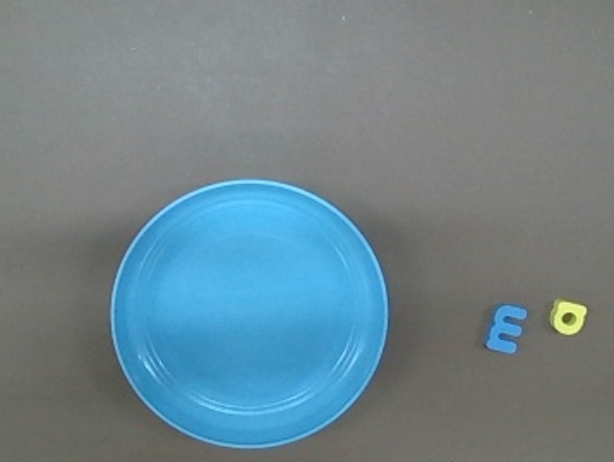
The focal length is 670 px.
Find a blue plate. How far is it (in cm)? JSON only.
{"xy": [252, 296], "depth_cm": 49.2}
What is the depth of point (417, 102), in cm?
48.5
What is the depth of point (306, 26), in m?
0.47
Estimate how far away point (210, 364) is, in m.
0.50
